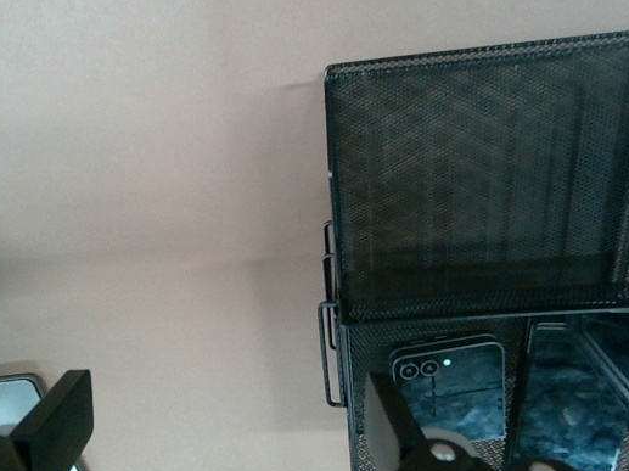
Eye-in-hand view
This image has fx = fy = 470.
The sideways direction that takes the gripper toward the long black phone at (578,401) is right.
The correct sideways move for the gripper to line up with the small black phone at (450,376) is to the right.
